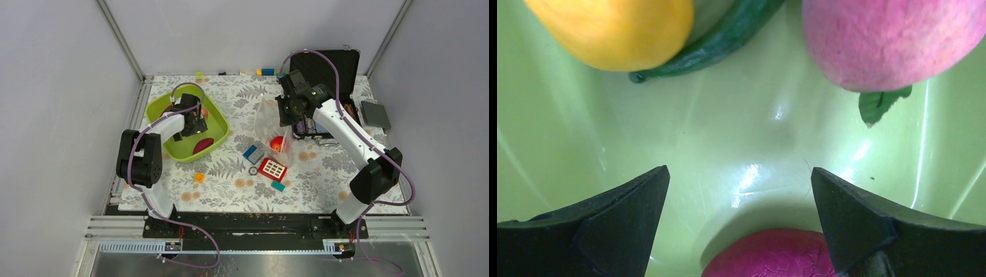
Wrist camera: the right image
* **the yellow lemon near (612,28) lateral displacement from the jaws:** 0.05 m left
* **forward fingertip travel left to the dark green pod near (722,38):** 0.04 m
